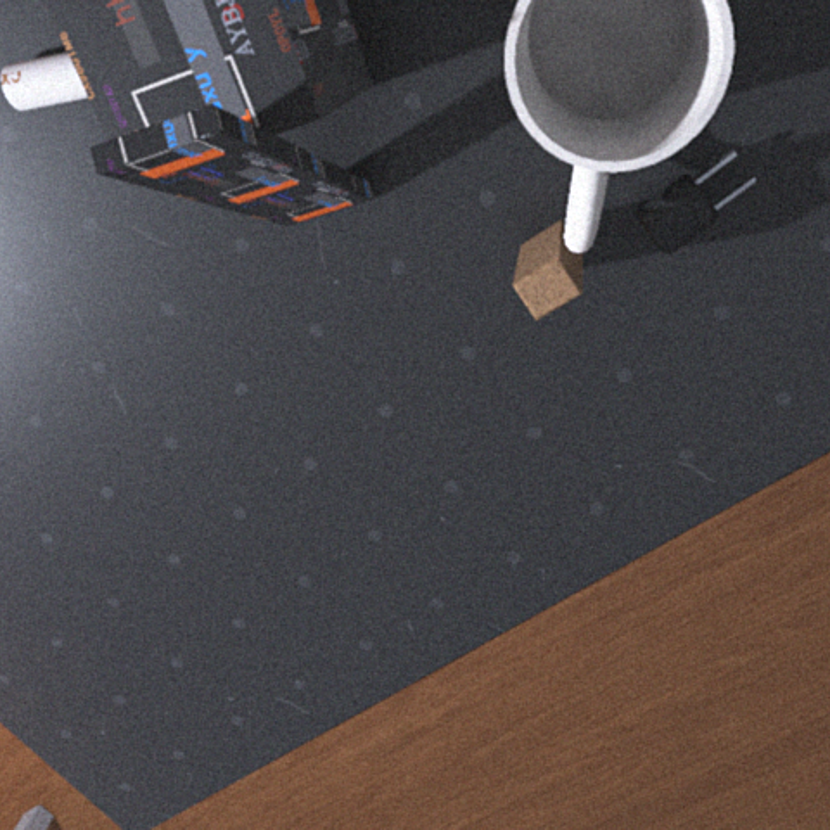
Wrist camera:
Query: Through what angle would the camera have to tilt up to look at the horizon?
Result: 63°
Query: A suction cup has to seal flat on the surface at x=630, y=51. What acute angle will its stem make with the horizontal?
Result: 90°
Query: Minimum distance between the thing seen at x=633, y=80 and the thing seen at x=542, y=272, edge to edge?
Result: 0.4 cm
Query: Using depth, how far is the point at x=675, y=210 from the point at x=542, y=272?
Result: 6.3 cm
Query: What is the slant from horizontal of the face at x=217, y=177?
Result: 69°
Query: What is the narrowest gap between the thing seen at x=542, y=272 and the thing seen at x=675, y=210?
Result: 2.7 cm
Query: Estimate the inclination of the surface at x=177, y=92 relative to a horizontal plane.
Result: 0°
